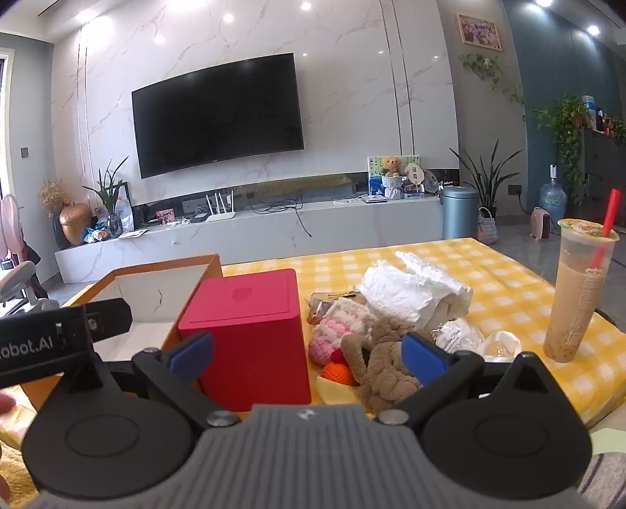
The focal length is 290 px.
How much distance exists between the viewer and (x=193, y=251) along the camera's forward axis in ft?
5.680

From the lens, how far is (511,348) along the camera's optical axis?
21.6 centimetres

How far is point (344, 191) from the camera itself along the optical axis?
187.2cm

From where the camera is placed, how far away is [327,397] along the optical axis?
0.255 metres

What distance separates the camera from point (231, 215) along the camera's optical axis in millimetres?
1729

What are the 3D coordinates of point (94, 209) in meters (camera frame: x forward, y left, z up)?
(1.819, 1.673, 0.420)

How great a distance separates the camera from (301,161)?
1.789 meters

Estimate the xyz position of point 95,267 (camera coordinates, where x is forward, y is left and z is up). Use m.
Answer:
(1.749, 1.573, -0.033)

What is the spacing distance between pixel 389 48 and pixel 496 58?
0.909 m

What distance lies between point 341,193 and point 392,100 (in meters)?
0.728

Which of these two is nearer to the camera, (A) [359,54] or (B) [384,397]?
(B) [384,397]

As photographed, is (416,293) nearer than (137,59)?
Yes

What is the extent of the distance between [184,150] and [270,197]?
64.4 cm

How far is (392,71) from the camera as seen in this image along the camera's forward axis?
1565 mm

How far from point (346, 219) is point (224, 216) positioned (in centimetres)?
73.8

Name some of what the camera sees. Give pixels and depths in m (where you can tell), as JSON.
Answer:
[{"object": "crumpled white plastic bag", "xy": [411, 290], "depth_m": 0.327}, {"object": "brown plush toy", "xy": [382, 362], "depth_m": 0.248}, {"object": "red box", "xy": [250, 337], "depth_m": 0.237}, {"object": "milk tea cup", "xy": [579, 298]}, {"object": "yellow checked cloth", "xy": [509, 274], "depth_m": 0.466}]

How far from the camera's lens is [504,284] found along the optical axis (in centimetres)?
44.2

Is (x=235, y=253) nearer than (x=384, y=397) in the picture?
No
